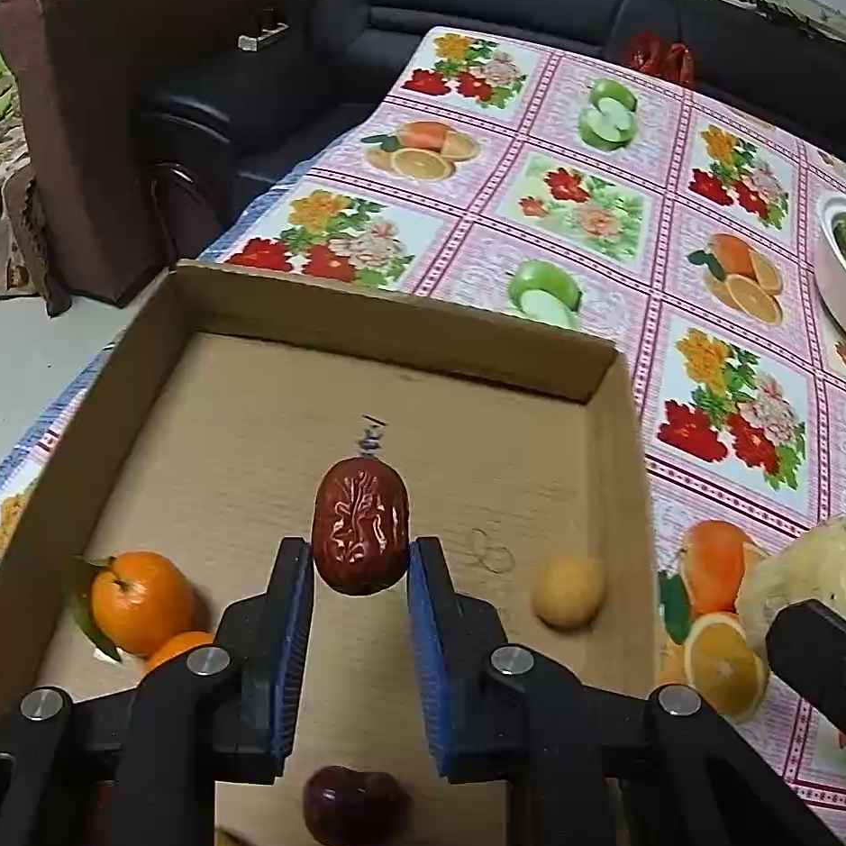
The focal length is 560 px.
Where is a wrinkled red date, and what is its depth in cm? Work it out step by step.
Pixel: (363, 510)
Edges: (359, 457), (359, 595)
Apparent size = 595 − 457 = 138 px
Actual size ≈ 3.2 cm
Depth = focal length × actual size ÷ apparent size = 560 × 3.2 ÷ 138 = 13.0 cm
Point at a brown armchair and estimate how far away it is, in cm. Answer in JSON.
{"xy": [97, 22], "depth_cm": 86.1}
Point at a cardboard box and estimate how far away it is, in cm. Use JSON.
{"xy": [197, 449], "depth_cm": 22.3}
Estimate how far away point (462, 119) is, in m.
0.392
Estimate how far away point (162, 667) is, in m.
0.077
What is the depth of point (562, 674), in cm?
7.5
